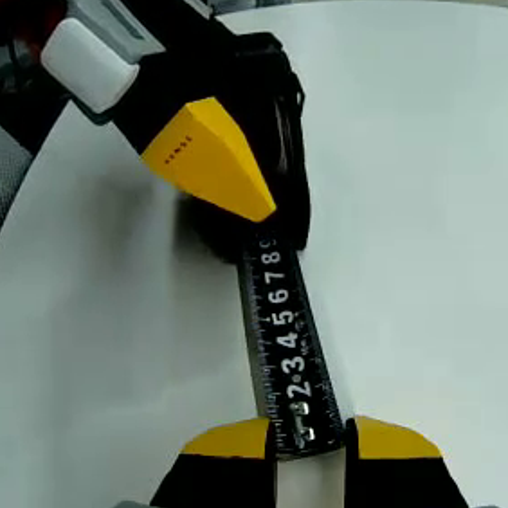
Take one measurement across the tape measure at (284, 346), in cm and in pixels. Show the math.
True size ≈ 2.4 cm
Endpoints: (251, 356), (317, 338)
Size in the image = √((317 - 251)² + (356 - 338)²) = 68 px
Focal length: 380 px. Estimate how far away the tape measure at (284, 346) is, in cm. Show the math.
Depth = focal length × true size / size in the image = 380 × 2.4 / 68 = 13.4 cm
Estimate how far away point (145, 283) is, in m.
0.17
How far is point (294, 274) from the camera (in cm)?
15.1
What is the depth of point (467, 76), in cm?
30.6
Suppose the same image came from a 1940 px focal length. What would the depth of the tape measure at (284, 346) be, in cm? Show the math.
Depth = focal length × true size / size in the image = 1940 × 2.4 / 68 = 68.5 cm
